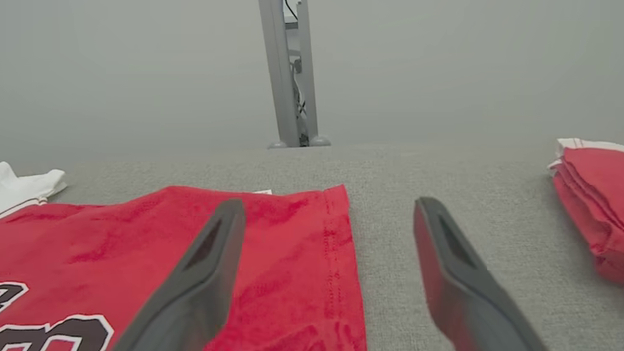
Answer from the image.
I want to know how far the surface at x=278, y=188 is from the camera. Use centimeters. 36.4
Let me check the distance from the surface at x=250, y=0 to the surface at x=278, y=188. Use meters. 0.396
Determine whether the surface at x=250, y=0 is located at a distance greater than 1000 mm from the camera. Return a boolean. False
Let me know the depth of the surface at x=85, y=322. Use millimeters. 237
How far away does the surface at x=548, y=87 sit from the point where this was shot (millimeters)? 672
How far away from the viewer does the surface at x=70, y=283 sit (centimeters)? 26.4
